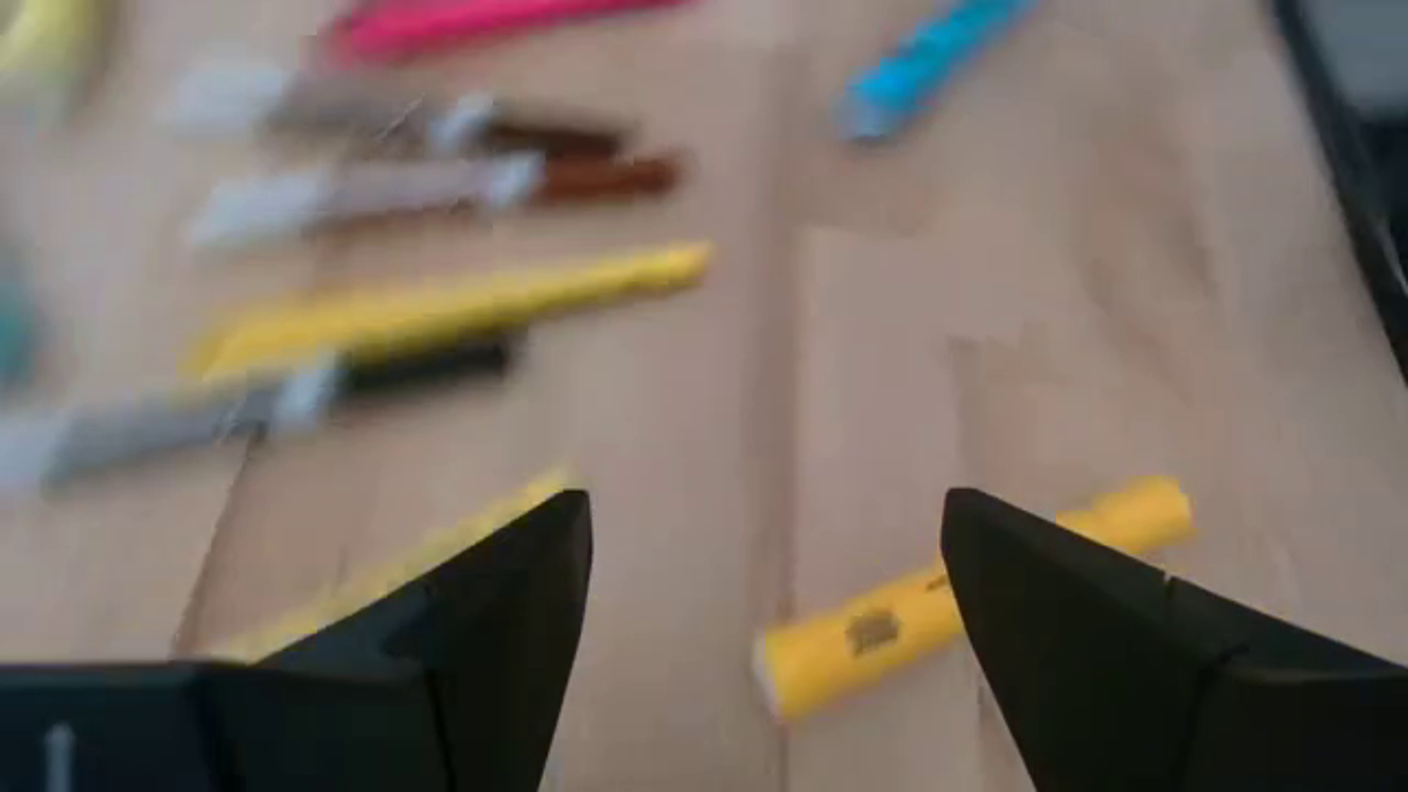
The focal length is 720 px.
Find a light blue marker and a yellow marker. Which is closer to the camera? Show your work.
Light blue marker: at (887, 97), depth ≈ 24.7 cm
Yellow marker: at (375, 322), depth ≈ 18.5 cm
Comparison: 18.5 < 24.7
Closer to the camera: yellow marker
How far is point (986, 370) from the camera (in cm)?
20.9
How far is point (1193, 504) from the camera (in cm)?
19.8
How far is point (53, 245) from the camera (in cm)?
19.5
